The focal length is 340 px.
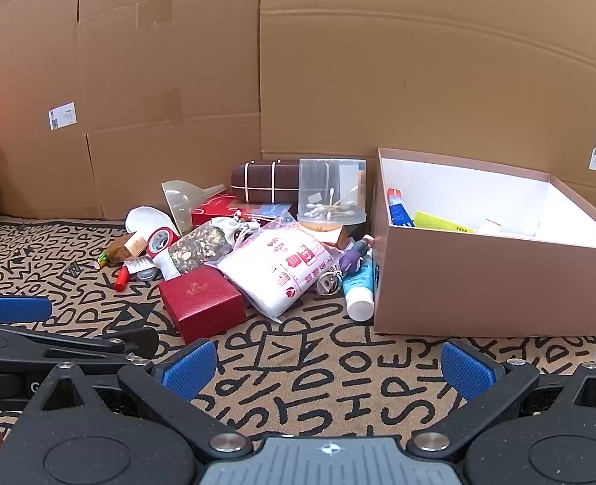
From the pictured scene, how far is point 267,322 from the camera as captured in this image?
1.154 ft

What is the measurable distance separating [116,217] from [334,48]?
19.46 inches

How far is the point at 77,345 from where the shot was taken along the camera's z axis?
12.3cm

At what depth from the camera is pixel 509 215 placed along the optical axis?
500 mm

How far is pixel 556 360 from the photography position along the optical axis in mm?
268

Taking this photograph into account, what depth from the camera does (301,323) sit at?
349mm

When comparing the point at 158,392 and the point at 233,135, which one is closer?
the point at 158,392

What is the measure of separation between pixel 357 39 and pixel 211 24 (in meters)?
0.22

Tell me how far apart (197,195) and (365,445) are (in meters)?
0.53

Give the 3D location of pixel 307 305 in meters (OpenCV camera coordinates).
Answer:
(0.010, 0.069, 0.374)

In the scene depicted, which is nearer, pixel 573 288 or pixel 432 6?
pixel 573 288

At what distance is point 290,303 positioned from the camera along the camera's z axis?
359 mm

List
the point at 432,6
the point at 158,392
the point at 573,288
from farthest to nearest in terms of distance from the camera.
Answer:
the point at 432,6, the point at 573,288, the point at 158,392

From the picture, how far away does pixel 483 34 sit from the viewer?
1.248 ft

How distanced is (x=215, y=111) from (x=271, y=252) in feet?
0.90

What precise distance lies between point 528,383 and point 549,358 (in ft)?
0.97

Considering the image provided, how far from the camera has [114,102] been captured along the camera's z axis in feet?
1.66

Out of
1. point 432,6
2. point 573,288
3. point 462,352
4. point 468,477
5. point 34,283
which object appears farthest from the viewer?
point 34,283

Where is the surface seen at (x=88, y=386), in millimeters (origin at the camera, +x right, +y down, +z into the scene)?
(-54, 35, 70)

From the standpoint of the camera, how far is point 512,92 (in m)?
0.41

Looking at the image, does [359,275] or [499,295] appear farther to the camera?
[359,275]

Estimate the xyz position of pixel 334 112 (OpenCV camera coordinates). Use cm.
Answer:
(5.0, -19.1, 48.2)

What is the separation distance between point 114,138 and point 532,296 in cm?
65.9
